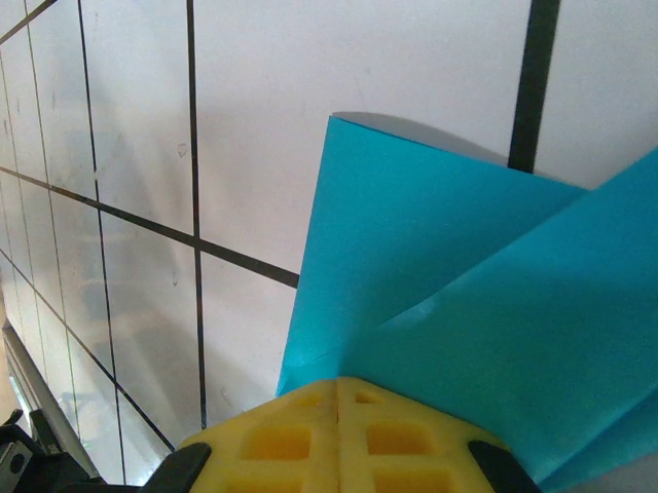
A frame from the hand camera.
* **less depth (pixel (408, 121) vs pixel (217, 60)):** pixel (408, 121)
* **pixel (355, 75)–pixel (408, 121) distance (cm):** 1.6
* **Euclidean pixel (217, 60)–pixel (433, 274) (cm):** 8.6
* **further back: pixel (411, 410) or pixel (33, 358):** pixel (33, 358)
* **distance from camera to pixel (230, 279) (cm):** 12.4
* **pixel (355, 75) z distance from camera (cm):** 8.0
* **pixel (433, 274) range from camera (cm):** 7.1
